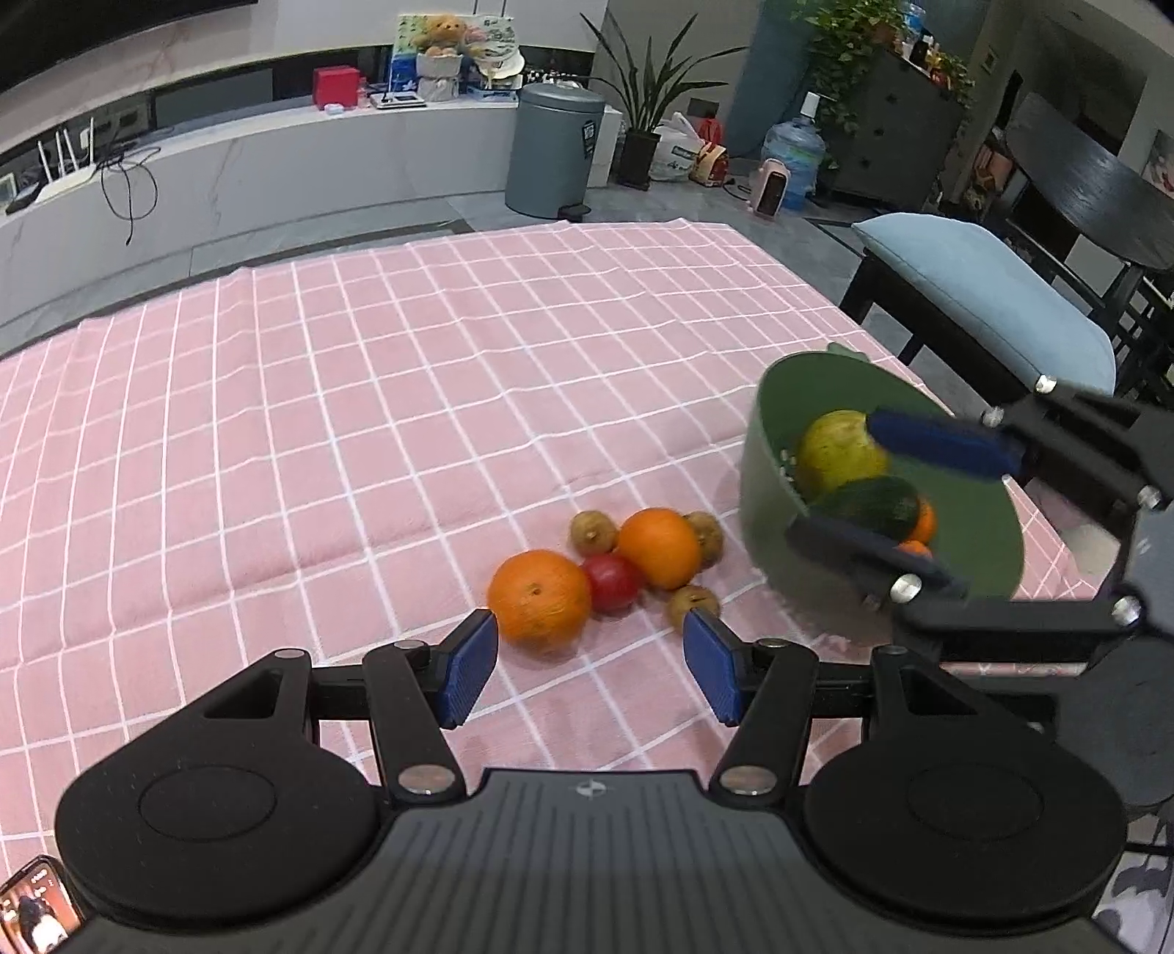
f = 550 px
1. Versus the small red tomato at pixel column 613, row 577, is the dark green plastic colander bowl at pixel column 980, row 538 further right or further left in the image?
right
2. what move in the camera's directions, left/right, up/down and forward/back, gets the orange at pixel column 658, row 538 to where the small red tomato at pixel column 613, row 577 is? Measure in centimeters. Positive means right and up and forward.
(-2.1, -1.9, 0.0)
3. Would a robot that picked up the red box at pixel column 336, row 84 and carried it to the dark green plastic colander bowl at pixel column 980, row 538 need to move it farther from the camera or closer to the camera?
closer
